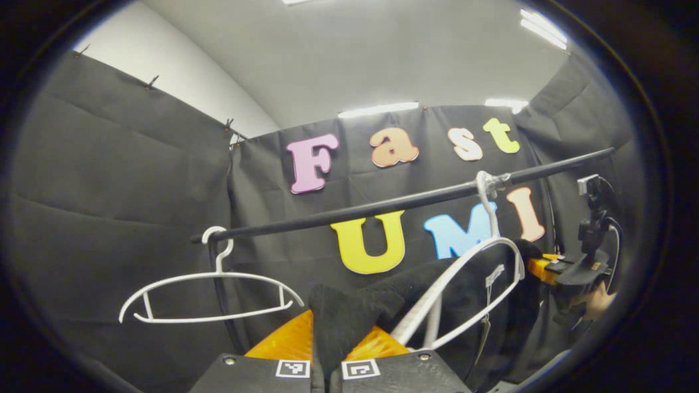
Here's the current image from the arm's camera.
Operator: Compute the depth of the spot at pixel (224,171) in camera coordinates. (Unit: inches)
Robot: 43.8 in.
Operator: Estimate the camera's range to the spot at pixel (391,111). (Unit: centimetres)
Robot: 115.6 cm.
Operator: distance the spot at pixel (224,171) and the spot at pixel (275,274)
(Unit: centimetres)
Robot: 75.2 cm.
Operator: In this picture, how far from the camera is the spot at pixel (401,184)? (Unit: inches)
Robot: 39.3 in.
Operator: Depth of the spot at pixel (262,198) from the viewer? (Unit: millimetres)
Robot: 1122 mm.
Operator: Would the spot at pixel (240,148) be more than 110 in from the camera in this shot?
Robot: No.
